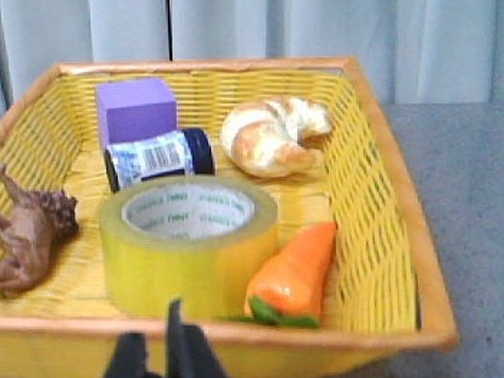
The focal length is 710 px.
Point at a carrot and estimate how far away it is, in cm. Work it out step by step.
Position in the image: (289, 285)
Endpoints: (262, 265), (325, 277)
Span in pixels = √((325 - 262)² + (277 - 265)²) = 64 px
Physical span ≈ 3.6 cm
Distance = focal length × physical span / span in pixels = 710 × 3.6 / 64 = 39.9 cm
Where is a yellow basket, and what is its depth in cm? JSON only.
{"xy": [53, 335], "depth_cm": 33.3}
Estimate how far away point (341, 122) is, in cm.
57.4
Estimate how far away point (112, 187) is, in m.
0.56
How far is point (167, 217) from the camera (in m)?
0.48
